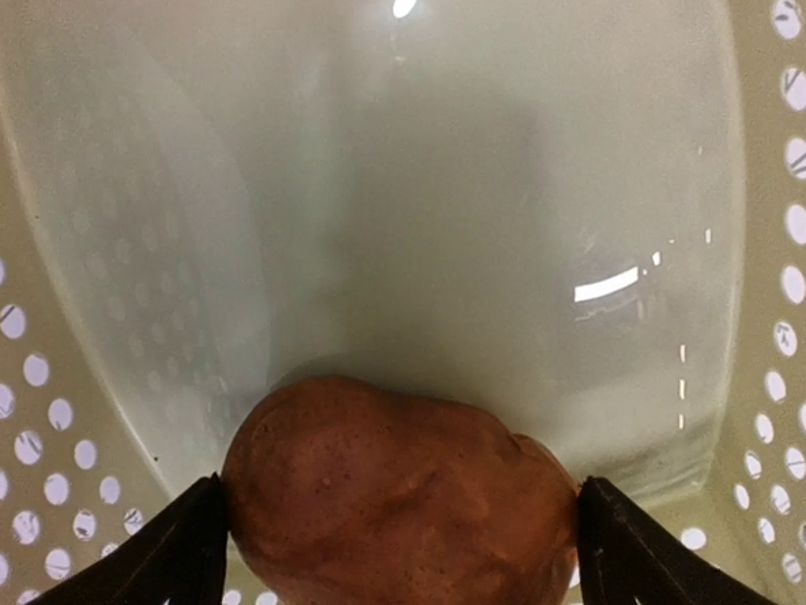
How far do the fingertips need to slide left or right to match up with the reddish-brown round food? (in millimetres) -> It's 6 millimeters left.
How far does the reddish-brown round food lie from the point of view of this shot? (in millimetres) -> 83 millimeters.
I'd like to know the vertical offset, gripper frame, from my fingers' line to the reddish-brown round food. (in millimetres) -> A correction of 12 millimeters up.
